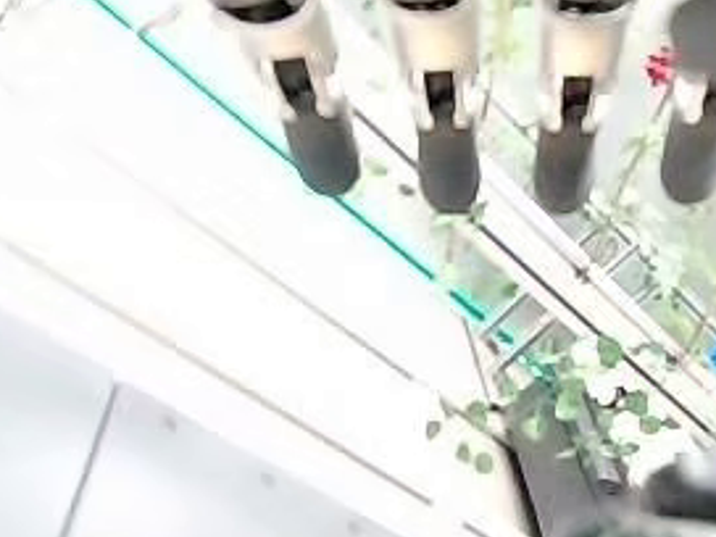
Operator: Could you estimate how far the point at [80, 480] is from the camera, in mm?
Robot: 576
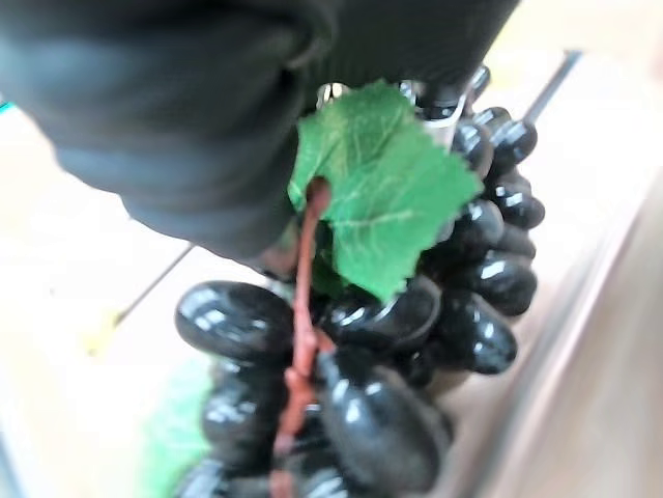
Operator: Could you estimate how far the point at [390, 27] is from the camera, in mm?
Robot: 61
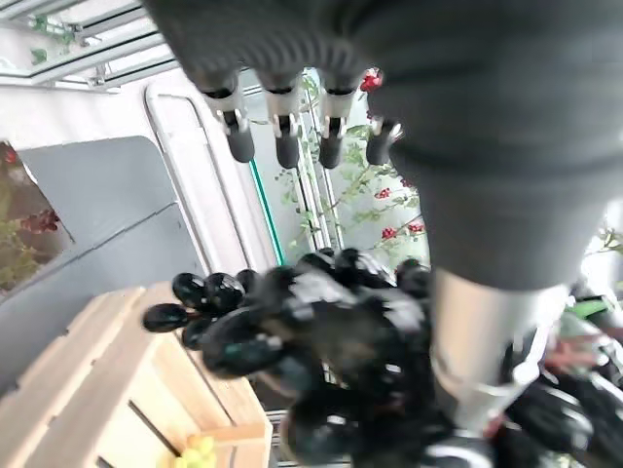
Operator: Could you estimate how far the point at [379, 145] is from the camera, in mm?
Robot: 157
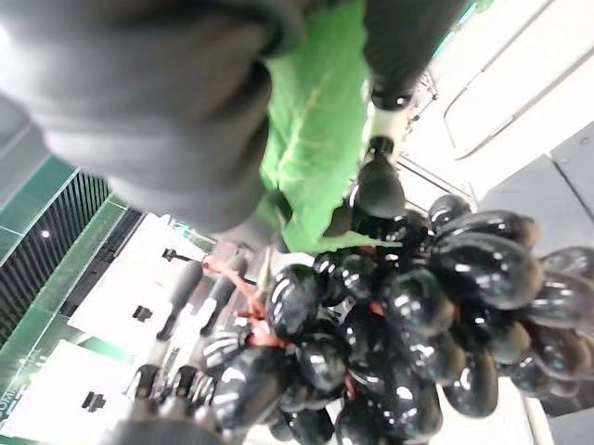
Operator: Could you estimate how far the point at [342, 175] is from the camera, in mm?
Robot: 95
